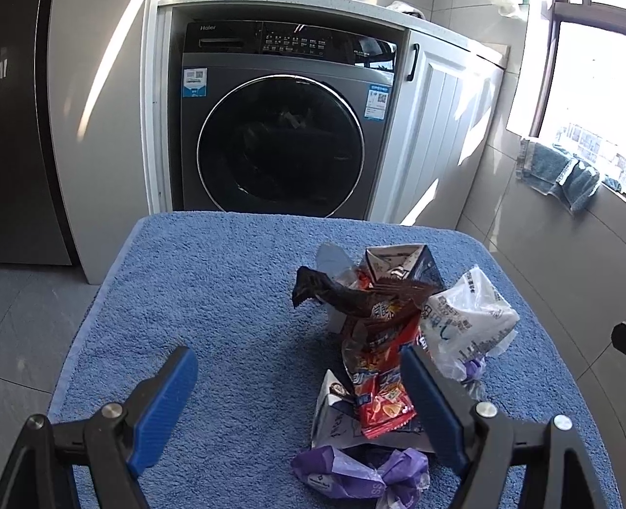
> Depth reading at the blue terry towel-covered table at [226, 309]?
Roughly 29.4 cm from the viewpoint.
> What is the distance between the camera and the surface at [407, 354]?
Approximately 10.7 cm.
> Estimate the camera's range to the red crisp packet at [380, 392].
16.6 cm from the camera.
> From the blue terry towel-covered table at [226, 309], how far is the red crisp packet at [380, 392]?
About 18.5 cm apart.
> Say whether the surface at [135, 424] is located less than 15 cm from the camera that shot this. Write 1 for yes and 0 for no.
1
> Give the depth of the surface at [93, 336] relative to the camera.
About 22.9 cm from the camera.
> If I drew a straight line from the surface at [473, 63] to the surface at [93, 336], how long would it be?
Roughly 115.4 cm in a straight line.
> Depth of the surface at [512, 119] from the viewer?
Approximately 79.0 cm.
